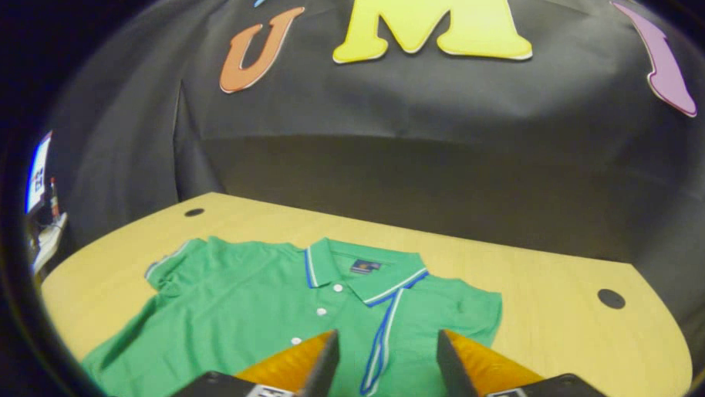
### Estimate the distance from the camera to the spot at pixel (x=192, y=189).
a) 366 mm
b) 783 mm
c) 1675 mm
b

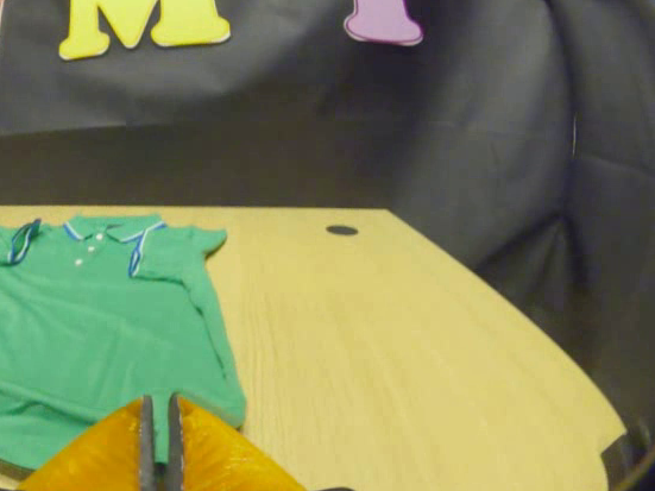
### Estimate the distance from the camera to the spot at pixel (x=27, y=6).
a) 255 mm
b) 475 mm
b

